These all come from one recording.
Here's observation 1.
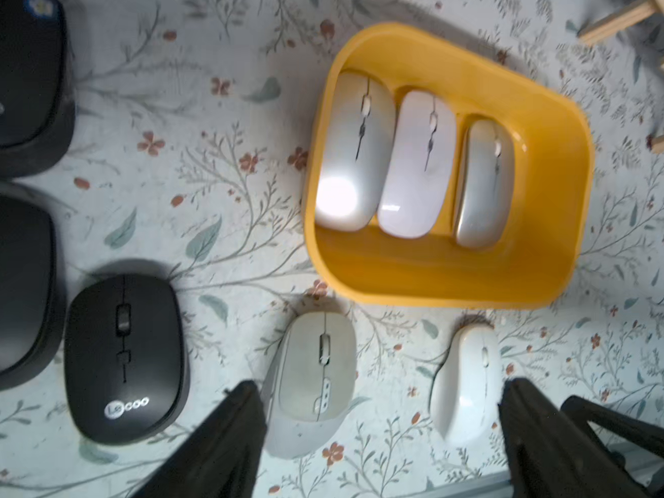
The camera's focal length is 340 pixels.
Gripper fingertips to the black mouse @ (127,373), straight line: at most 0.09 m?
Nope
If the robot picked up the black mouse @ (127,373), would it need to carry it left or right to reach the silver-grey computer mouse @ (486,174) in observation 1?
right
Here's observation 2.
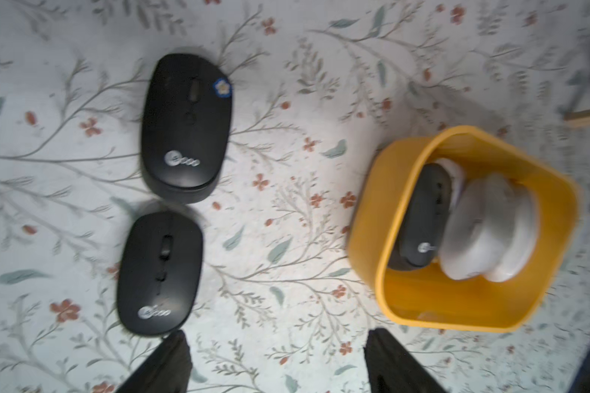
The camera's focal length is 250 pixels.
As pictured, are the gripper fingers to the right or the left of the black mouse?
right
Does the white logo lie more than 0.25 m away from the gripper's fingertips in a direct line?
Nope
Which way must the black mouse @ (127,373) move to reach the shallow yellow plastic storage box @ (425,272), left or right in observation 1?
right
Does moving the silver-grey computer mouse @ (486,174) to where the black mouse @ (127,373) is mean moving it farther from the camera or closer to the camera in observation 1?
closer
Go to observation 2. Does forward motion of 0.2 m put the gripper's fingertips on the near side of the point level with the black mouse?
Nope
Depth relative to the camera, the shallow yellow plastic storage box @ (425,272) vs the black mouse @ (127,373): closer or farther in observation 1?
farther
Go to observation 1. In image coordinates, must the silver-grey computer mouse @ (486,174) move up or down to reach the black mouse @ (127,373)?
down
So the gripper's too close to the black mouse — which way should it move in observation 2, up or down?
down
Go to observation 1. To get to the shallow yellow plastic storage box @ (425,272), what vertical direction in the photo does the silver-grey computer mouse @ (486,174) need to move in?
down
